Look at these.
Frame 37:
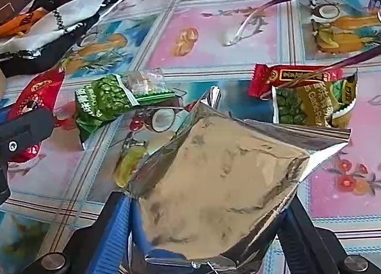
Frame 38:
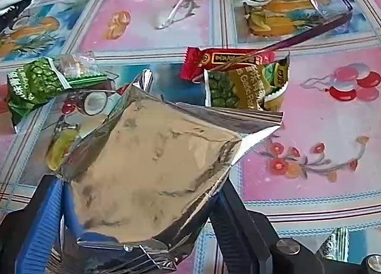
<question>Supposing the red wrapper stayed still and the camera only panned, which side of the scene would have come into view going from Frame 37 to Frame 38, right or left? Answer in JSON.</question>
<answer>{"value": "right"}</answer>
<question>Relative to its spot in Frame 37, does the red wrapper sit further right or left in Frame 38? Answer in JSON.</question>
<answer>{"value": "left"}</answer>
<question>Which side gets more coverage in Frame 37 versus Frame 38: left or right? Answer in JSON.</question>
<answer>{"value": "left"}</answer>
